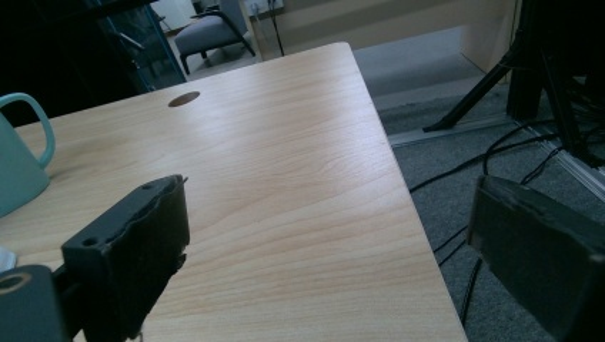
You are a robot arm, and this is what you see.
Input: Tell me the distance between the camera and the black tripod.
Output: Roughly 1055 millimetres
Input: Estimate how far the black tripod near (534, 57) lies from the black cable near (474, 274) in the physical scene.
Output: Roughly 795 millimetres
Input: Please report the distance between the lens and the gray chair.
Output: Roughly 3140 millimetres
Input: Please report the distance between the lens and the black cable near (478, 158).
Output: Roughly 1128 millimetres
